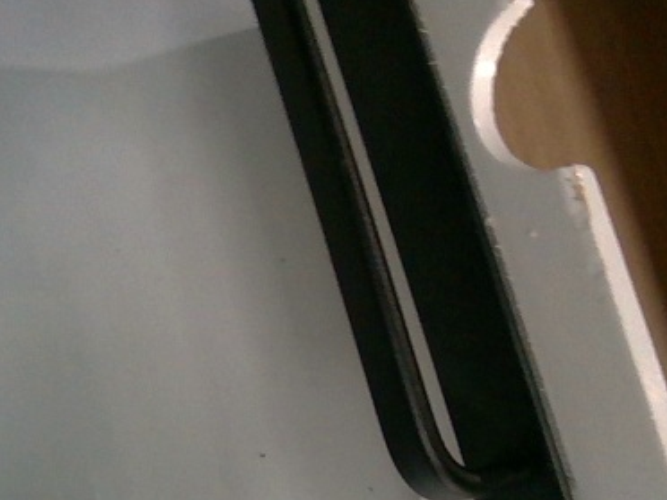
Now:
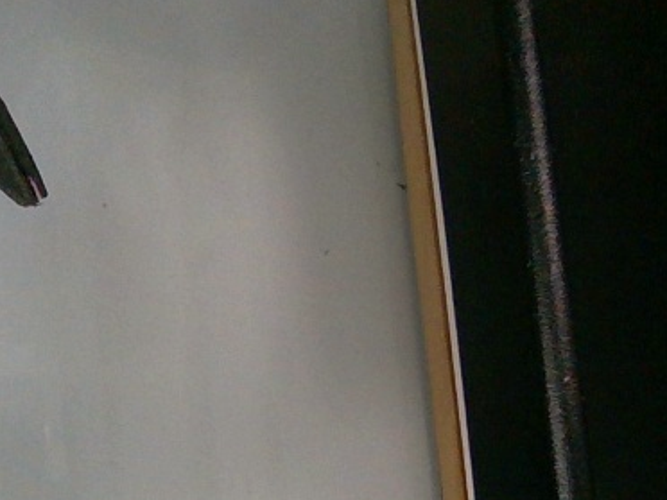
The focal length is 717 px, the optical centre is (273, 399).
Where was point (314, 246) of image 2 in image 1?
[275, 256]
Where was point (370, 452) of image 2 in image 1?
[343, 401]
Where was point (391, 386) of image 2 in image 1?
[352, 351]
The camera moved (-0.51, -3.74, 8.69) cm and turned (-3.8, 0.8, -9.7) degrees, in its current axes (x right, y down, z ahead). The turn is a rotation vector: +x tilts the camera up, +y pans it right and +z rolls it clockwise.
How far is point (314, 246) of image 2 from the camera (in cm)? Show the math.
In image 1: (275, 256)
Lens distortion: small
With the camera's turn undone = (275, 256) rotated by (3.8, -0.8, 9.7) degrees = (293, 208)
Parallax in y = 208 - 246 = -38 px
Pixels from centre = 208 - 399 = -191 px
Depth = (focal length * move down - pixels from centre * move ahead) / parallax = (717 * (-3.74) - (-191) * 8.69) / (-38) = (-2681.58 - (-1659.79)) / (-38) = -1021.79 / (-38) = 26.9 cm
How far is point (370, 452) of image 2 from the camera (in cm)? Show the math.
In image 1: (343, 401)
Lens distortion: small
With the camera's turn undone = (343, 401) rotated by (3.8, -0.8, 9.7) degrees = (336, 365)
Parallax in y = 365 - 452 = -87 px
Pixels from centre = 365 - 399 = -34 px
Depth = (focal length * move down - pixels from centre * move ahead) / parallax = (717 * (-3.74) - (-34) * 8.69) / (-87) = (-2681.58 - (-295.46)) / (-87) = -2386.12 / (-87) = 27.4 cm
